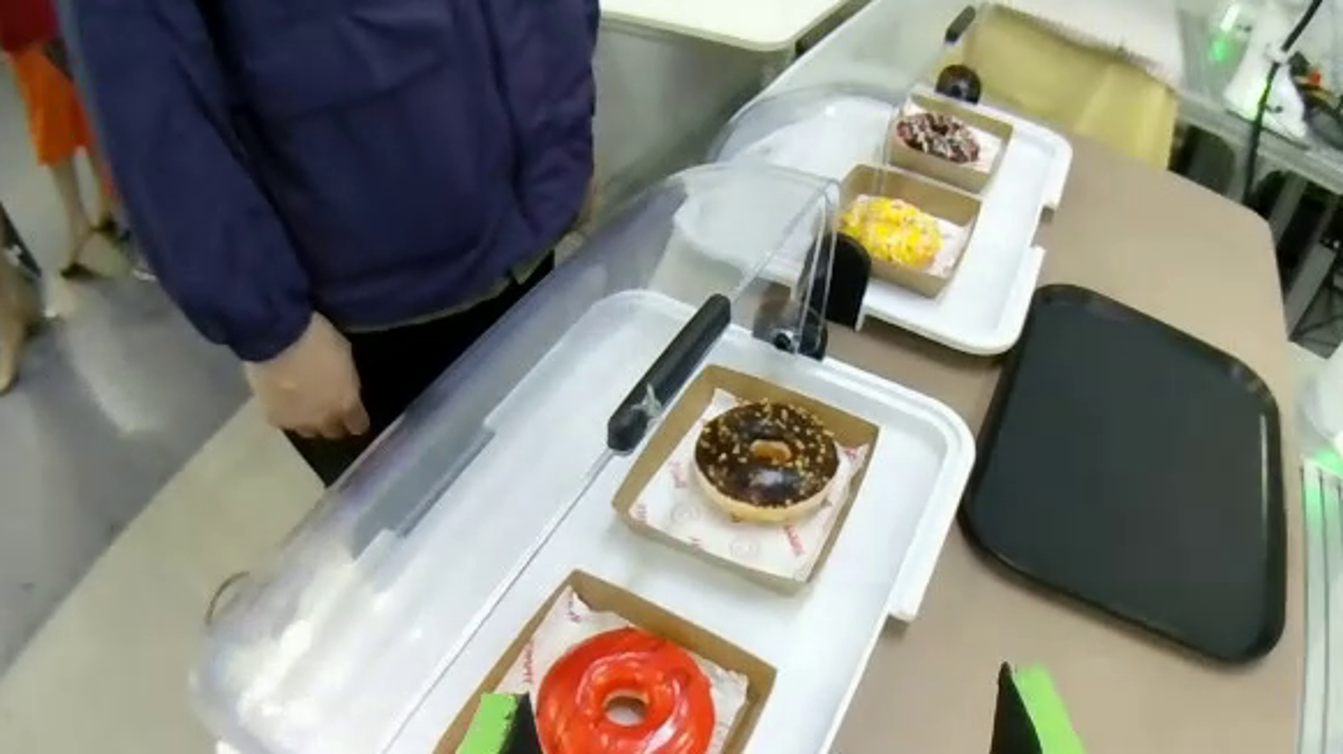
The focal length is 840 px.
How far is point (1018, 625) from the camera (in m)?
0.496
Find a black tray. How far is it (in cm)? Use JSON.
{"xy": [1126, 482], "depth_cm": 58.2}
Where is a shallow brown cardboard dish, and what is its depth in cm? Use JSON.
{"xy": [951, 204], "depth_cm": 77.3}
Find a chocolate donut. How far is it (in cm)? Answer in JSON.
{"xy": [766, 459], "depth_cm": 52.7}
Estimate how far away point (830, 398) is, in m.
0.599
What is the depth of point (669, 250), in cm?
42.9
